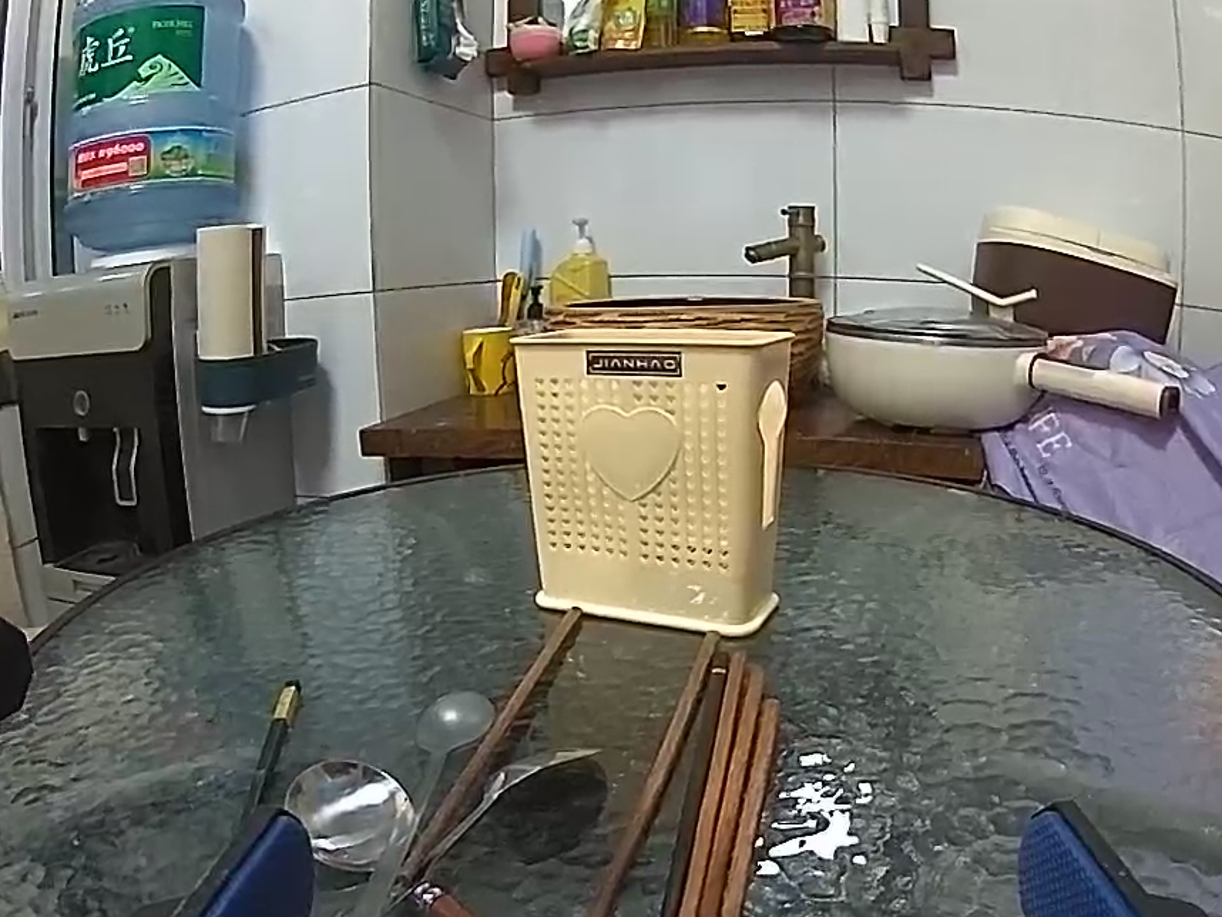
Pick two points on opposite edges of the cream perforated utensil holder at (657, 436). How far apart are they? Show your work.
Actual size ≈ 16.1 cm
Edges: (640, 621), (653, 330)
Size in pixels = √((653 − 640)² + (621 − 330)²) = 291 px
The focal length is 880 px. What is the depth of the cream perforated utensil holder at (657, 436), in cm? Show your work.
Depth = focal length × actual size / size in pixels = 880 × 16.1 / 291 = 48.7 cm
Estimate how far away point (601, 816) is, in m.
0.317
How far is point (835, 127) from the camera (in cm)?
129.0
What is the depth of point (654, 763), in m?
0.350
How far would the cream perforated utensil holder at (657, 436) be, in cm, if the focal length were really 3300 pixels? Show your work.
Depth = focal length × actual size / size in pixels = 3300 × 16.1 / 291 = 182.6 cm
